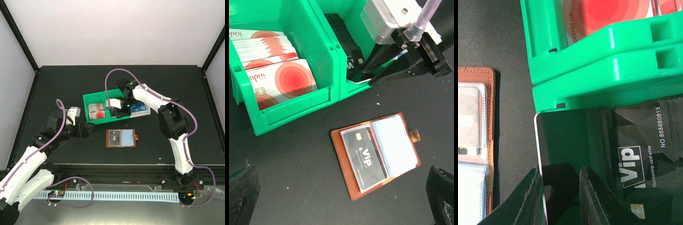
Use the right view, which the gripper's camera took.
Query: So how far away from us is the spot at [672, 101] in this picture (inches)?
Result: Around 5.0 inches.
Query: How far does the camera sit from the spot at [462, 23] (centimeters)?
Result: Roughly 14.4 centimeters from the viewpoint.
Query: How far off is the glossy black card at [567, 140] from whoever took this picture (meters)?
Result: 0.094 meters or so.
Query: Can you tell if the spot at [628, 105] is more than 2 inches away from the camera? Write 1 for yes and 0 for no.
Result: 1
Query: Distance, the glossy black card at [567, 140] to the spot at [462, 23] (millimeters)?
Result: I get 135 millimeters.
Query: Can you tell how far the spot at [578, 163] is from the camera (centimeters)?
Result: 9.7 centimeters from the camera.
